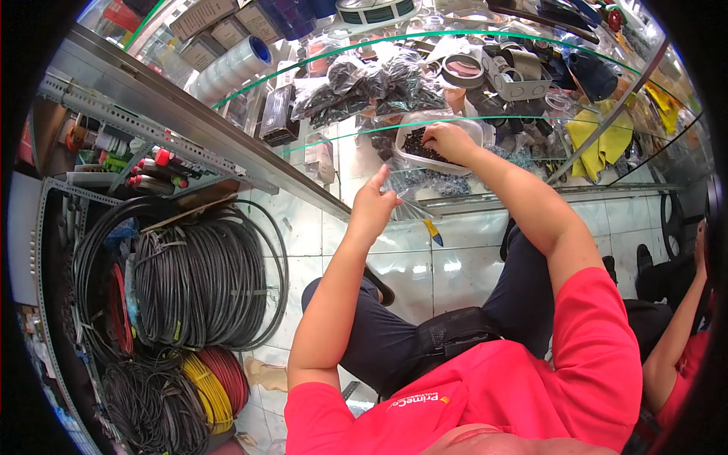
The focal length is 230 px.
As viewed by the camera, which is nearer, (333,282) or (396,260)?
(333,282)

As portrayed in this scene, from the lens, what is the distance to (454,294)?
74.6 cm

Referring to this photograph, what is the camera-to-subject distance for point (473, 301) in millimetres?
731

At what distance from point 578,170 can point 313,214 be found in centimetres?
95.3

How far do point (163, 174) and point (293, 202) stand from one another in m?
0.707

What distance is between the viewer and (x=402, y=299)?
0.785m

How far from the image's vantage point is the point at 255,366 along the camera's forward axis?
2.926 ft

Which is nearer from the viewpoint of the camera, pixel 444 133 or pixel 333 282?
pixel 333 282

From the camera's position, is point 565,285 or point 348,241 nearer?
point 565,285

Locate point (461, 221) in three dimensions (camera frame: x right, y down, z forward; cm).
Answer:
(32.6, -4.2, 77.1)

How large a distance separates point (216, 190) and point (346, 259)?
1.083m

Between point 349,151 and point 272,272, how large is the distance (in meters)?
0.605

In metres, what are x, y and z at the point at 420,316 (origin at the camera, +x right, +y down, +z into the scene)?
(0.186, 0.291, 0.769)

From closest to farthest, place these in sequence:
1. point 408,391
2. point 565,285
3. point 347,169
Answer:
point 565,285 < point 408,391 < point 347,169

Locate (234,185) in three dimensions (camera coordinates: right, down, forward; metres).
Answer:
(-0.708, -0.256, 1.078)

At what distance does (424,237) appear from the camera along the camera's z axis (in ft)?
2.601

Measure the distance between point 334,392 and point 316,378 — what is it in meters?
0.038

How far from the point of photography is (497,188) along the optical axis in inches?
12.53

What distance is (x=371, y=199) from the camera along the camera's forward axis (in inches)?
12.87

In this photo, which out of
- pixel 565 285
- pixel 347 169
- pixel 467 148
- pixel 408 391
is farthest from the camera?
pixel 347 169

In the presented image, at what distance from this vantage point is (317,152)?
496 mm

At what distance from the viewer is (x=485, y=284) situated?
0.728 metres

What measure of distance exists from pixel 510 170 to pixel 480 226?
0.489 m
